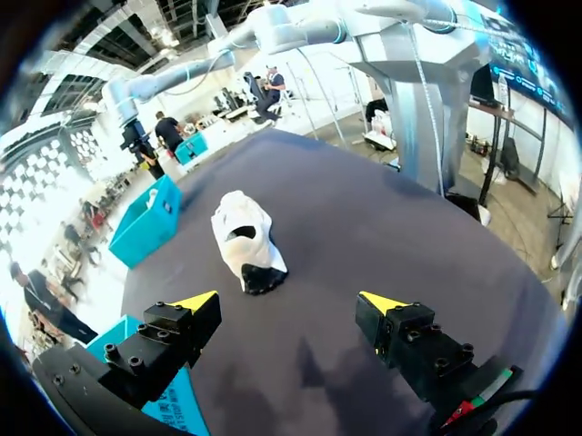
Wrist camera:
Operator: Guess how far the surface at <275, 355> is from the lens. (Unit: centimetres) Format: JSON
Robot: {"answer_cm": 24.5}
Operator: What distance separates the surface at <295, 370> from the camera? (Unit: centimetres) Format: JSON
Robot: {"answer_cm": 22.0}
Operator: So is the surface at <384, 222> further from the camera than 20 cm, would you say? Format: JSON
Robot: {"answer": true}
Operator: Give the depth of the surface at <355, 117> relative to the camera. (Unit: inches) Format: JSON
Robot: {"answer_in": 110.8}
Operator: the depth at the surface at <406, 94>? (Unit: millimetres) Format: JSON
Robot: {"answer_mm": 462}
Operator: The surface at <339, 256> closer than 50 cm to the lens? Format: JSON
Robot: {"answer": true}
